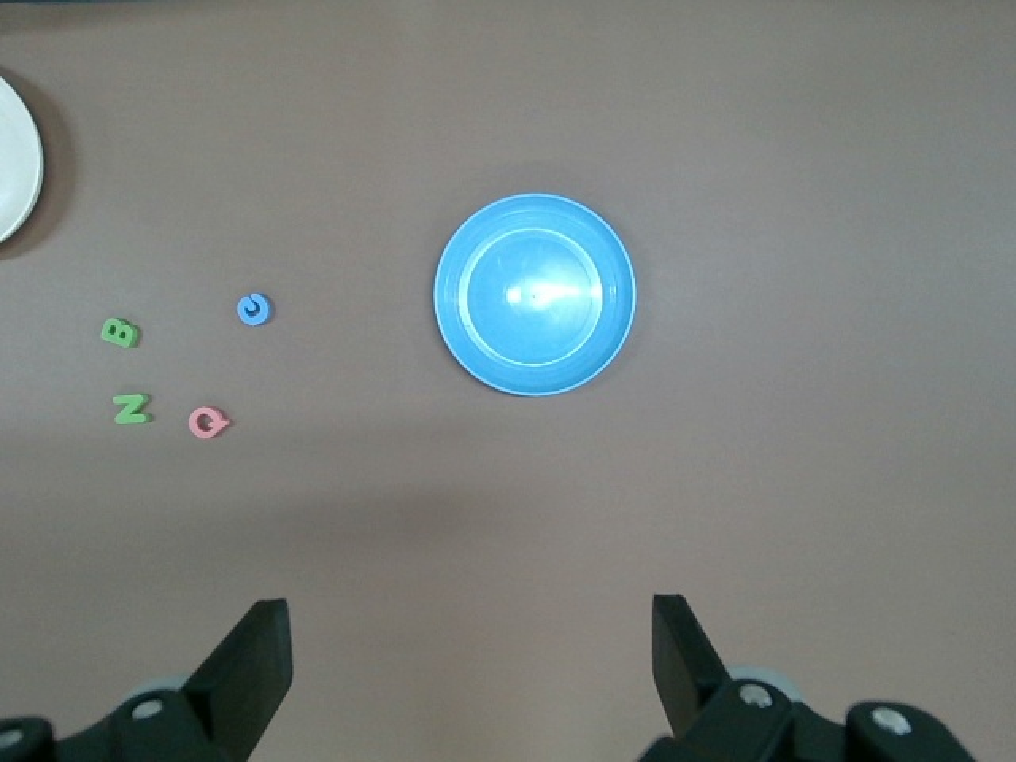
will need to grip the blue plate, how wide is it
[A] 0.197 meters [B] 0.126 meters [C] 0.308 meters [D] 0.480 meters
A
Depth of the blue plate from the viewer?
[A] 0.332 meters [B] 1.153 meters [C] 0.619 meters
C
